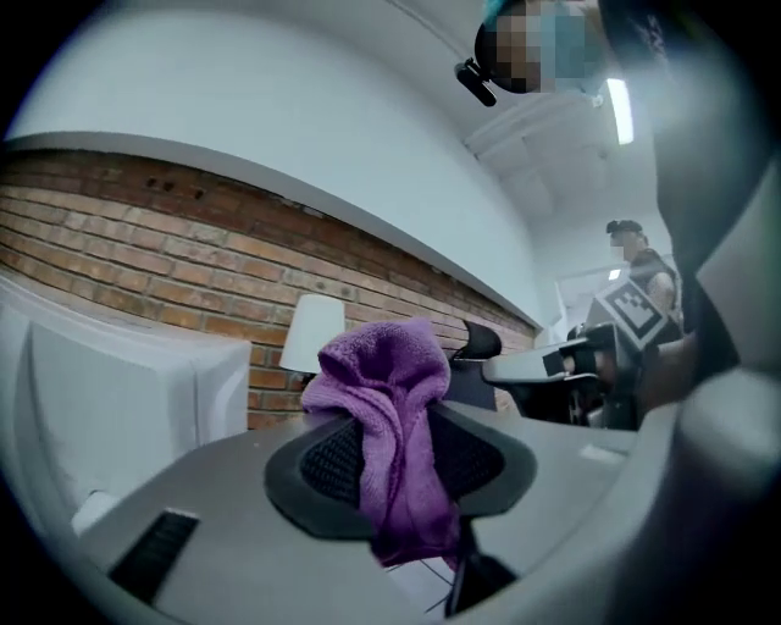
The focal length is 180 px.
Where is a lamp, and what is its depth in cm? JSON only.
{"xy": [319, 317], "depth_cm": 40.0}
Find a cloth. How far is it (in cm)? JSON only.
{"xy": [383, 371], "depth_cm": 9.8}
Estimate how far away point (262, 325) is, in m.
0.440
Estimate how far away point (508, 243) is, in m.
1.353
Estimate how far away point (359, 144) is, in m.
0.531
